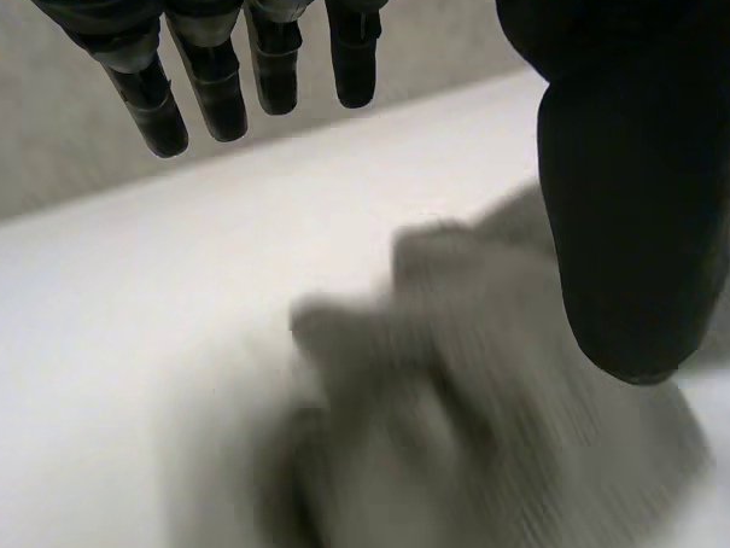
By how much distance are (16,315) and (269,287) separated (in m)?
0.24

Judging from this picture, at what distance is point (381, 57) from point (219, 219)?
44.1 cm

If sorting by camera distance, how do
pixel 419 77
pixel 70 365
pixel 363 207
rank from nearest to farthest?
pixel 70 365
pixel 363 207
pixel 419 77

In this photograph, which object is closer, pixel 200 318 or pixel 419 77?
pixel 200 318

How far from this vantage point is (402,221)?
566 mm

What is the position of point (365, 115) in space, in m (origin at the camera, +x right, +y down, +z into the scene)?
(0.000, -0.283, 0.845)

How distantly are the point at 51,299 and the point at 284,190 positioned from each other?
299 millimetres

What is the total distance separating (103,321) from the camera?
446 mm

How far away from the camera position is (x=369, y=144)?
74.2 centimetres

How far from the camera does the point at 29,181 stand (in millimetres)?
661

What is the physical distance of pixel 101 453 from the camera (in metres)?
0.34

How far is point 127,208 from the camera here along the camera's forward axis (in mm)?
634

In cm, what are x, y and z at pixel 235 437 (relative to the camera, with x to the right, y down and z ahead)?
(-9.6, 12.2, 35.3)

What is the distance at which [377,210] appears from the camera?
58.8cm

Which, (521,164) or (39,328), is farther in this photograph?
(521,164)

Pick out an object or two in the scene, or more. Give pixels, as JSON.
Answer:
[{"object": "towel", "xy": [467, 395]}]

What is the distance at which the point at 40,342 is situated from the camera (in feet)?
1.39

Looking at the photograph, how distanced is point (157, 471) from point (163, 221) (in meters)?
0.35
